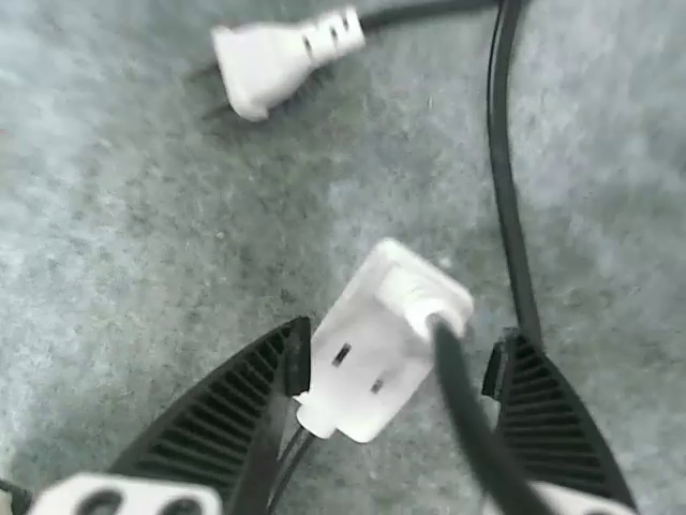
Prompt: Would you say the plug at pixel (273, 55) lies more than 20 cm from where the camera is? (yes/no)
Response: No.

Prompt: Depth of the surface at (9, 311) from the viewer in centimeters? No need to be exact.
Response: 16 cm.

Prompt: How far does the surface at (381, 397) sit from the surface at (9, 311) in centimeters? No need to be exact.
Response: 12 cm.

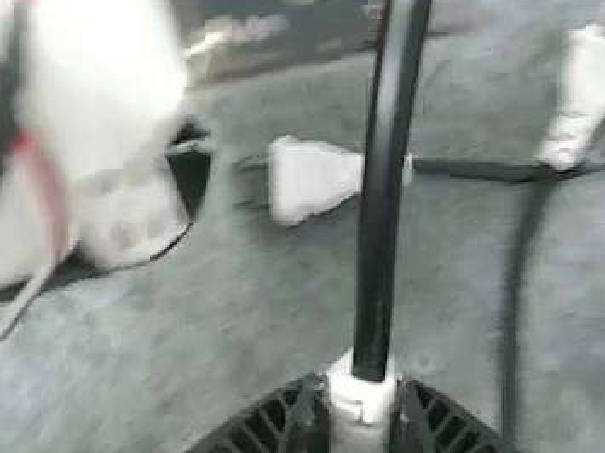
Prompt: Would you say the surface at (568, 234) lies more than 11 cm from where the camera is? (yes/no)
Response: Yes.

Prompt: Depth of the surface at (535, 281) from the viewer in centimeters? No need to be exact.
Response: 21 cm.

Prompt: How far does the surface at (539, 205) sit from the surface at (568, 234) in centimeters? No need to be exact.
Response: 1 cm.

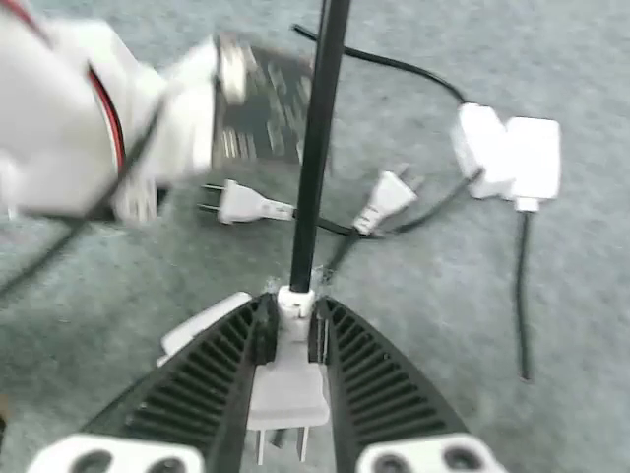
Prompt: Would you say the white socket at pixel (512, 159) lies more than 17 cm from where the camera is? (yes/no)
Response: Yes.

Prompt: Depth of the surface at (67, 271) from the viewer in centimeters? No need to be exact.
Response: 23 cm.

Prompt: How far does the surface at (581, 329) sit from the white socket at pixel (512, 159) in centimeters? No need to be exact.
Response: 11 cm.

